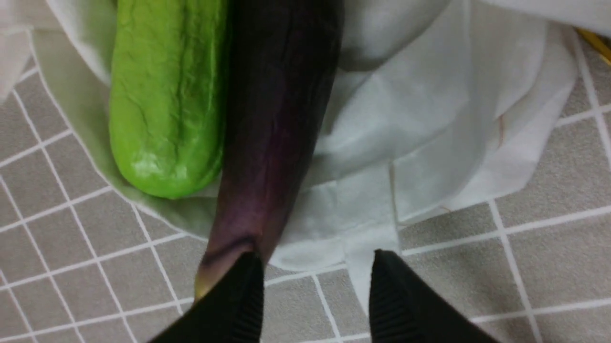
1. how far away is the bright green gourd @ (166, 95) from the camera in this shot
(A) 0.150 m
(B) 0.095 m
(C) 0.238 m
A
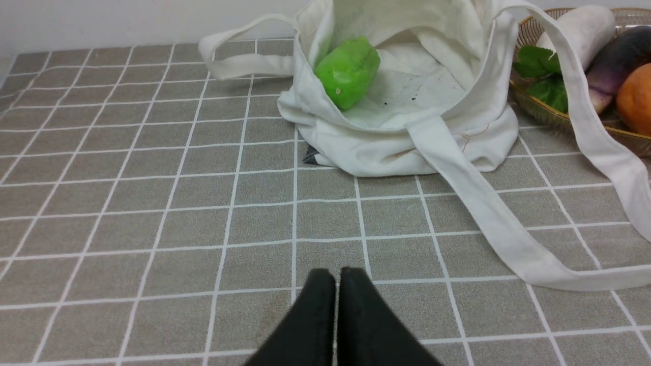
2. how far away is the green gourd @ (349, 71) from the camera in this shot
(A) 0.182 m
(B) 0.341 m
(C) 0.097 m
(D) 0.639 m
B
